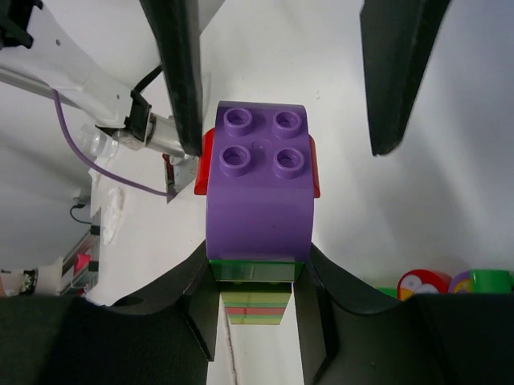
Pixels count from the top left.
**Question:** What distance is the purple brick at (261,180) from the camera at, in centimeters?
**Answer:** 9.3 centimeters

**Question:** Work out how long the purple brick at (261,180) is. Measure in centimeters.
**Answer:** 5.3 centimeters

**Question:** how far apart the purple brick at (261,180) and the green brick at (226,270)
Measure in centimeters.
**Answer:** 3.6 centimeters

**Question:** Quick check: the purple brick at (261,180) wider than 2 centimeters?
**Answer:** Yes

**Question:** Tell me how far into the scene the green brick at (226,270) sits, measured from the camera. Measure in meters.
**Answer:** 0.109 meters

